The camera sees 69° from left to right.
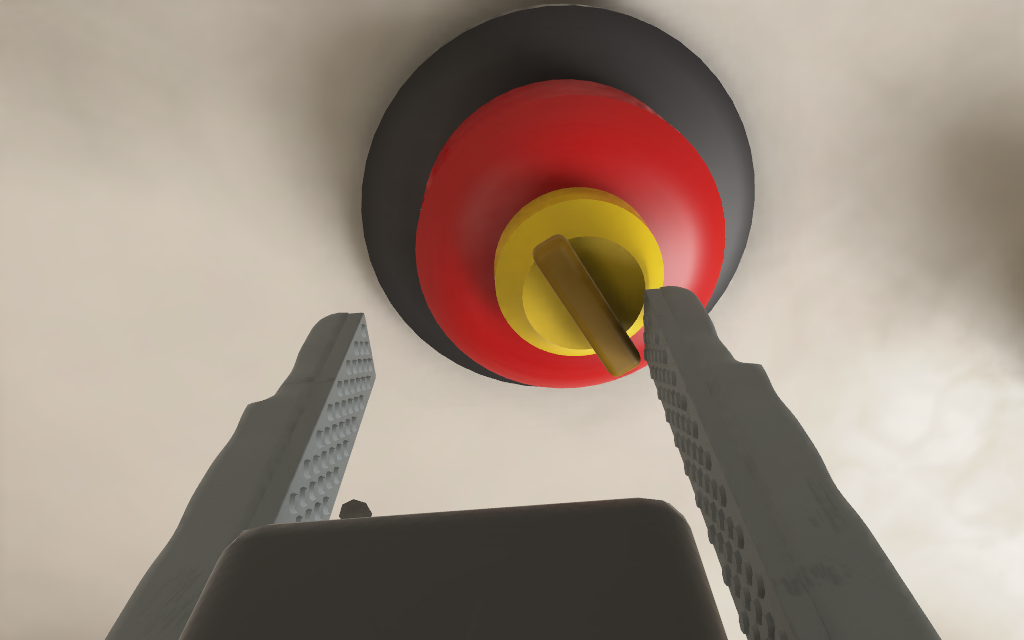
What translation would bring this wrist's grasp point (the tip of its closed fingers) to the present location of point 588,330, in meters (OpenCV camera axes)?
(0.018, -0.001, -0.006)

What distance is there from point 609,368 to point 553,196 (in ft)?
0.137

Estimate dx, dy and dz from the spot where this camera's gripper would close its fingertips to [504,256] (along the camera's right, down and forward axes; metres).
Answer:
(0.000, -0.018, 0.004)

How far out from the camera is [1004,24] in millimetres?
212

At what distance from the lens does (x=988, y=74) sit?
0.218m

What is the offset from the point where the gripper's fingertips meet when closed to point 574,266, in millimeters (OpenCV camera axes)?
(14, -14, -13)

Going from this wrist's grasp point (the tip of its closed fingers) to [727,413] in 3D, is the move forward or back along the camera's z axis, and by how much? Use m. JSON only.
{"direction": "back", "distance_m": 0.054}

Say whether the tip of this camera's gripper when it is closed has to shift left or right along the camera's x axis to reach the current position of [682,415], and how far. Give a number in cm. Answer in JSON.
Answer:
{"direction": "right", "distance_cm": 3.1}

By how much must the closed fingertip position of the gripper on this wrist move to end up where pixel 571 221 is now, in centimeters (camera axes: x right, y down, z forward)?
(1.4, -2.5, -0.2)

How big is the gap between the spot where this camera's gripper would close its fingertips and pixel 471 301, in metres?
0.024

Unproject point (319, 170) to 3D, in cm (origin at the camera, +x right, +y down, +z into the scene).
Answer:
(-5.7, -4.4, 22.2)

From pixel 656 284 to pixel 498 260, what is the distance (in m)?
0.038

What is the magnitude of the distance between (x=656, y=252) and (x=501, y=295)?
0.123 feet

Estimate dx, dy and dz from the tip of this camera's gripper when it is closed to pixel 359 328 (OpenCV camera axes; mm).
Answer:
(-31, -1, -9)

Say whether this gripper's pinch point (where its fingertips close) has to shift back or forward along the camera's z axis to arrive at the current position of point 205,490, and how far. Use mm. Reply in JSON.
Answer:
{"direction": "back", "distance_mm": 60}

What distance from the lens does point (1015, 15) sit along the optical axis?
211 millimetres

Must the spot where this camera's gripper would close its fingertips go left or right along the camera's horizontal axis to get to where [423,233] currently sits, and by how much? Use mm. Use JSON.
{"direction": "left", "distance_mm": 21}

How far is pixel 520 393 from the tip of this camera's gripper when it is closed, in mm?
92

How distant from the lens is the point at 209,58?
20.7cm

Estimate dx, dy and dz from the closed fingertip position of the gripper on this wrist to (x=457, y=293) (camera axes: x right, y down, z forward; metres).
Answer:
(-0.013, -0.010, 0.020)
